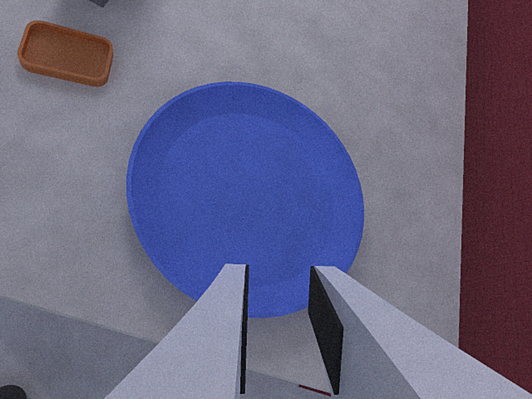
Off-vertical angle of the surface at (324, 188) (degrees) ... 90
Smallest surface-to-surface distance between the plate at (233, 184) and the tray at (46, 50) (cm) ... 6.5
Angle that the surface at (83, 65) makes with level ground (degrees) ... 0
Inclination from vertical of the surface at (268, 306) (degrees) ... 52
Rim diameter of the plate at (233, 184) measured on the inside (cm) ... 25.1
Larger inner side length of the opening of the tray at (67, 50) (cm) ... 7.4
